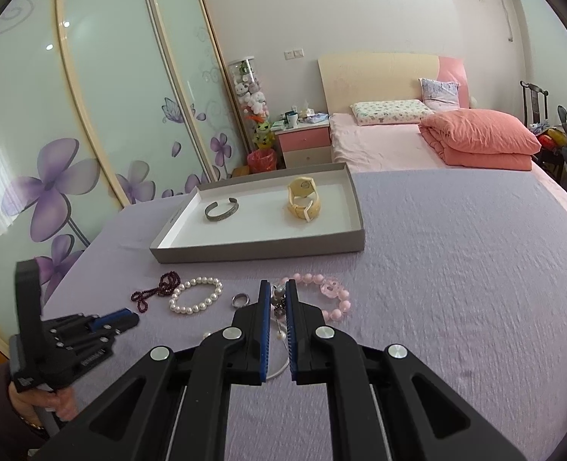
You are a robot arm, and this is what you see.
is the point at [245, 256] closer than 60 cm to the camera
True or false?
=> True.
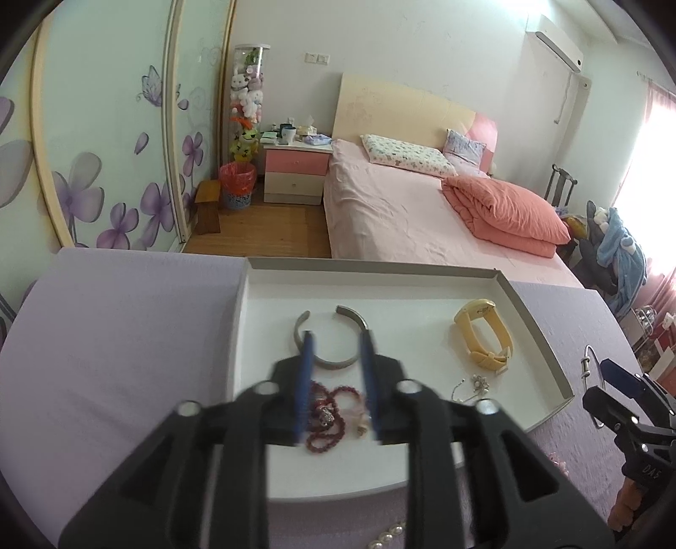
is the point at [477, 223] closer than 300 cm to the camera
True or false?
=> True.
